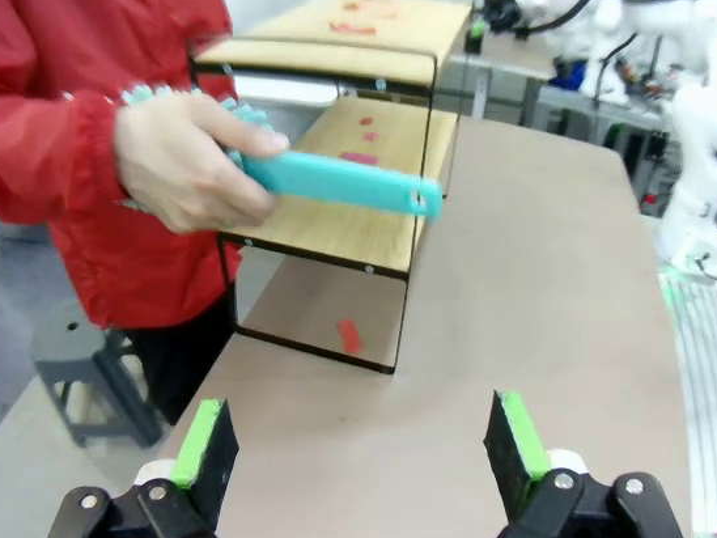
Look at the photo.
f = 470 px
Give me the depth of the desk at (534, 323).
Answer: About 61 cm from the camera.
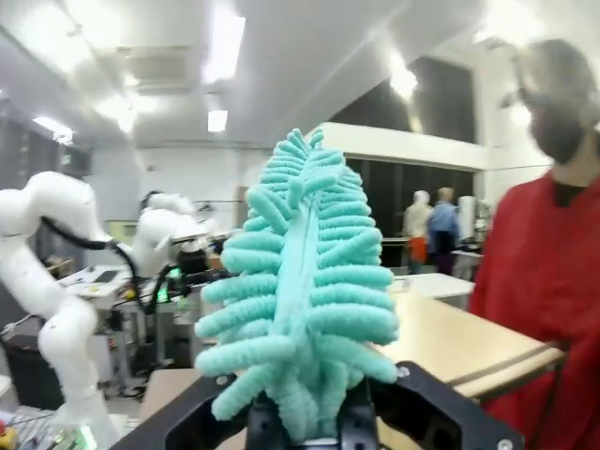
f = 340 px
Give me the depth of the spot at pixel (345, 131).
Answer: About 635 cm from the camera.
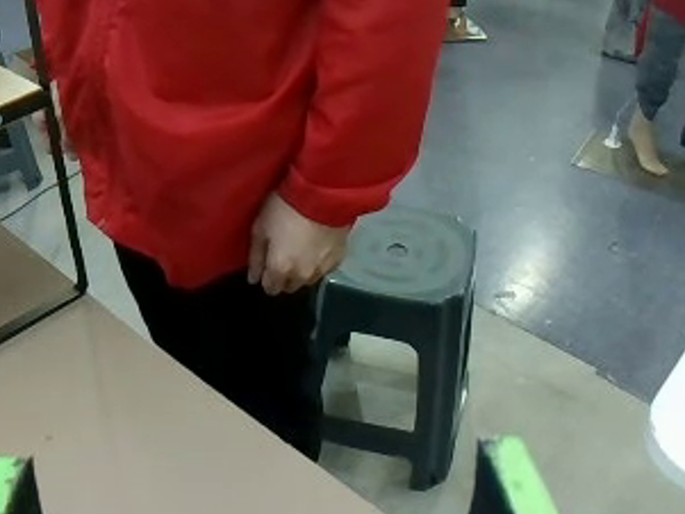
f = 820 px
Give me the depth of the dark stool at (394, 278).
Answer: About 127 cm from the camera.
